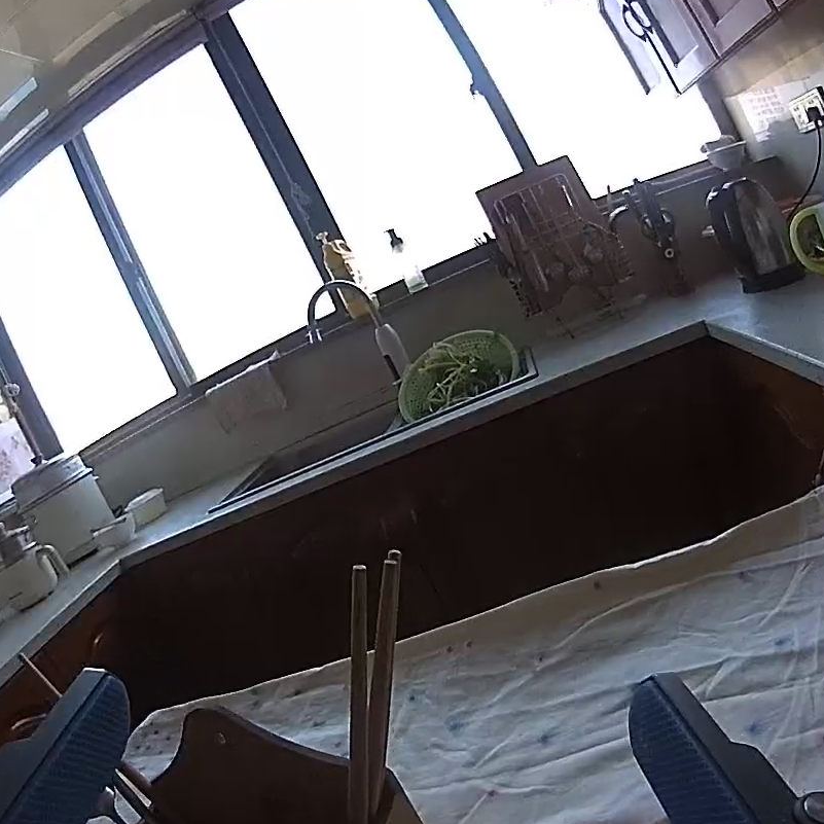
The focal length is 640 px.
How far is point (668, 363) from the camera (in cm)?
107.8
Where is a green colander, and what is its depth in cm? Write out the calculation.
Position in the image: (472, 362)
Edges: (399, 395), (513, 344)
Size in pixels = √((513 - 399)² + (395 - 344)²) = 125 px
Actual size ≈ 30.2 cm
Distance = focal length × actual size / size in pixels = 640 × 30.2 / 125 = 154.6 cm
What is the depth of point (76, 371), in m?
2.168
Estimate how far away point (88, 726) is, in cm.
9.4
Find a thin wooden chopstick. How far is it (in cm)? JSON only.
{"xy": [358, 803], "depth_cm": 21.0}
